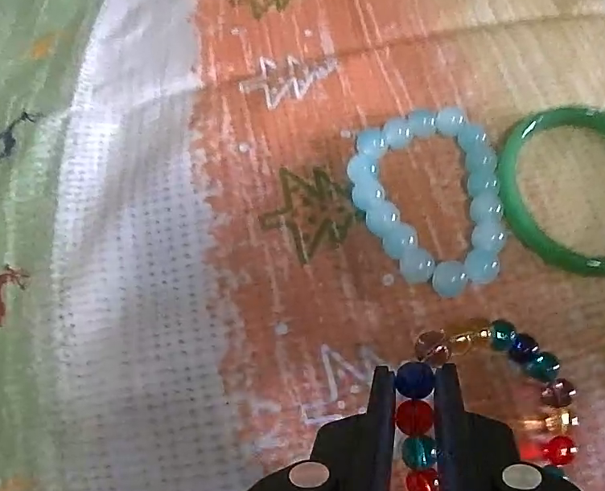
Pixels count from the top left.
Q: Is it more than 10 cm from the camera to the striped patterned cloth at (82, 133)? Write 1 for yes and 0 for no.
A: 1
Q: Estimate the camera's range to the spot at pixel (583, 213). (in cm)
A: 15.5 cm from the camera.
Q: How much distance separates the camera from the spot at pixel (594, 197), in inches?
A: Depth: 6.2 in.
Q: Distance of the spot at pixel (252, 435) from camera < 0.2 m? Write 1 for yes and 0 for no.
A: 1
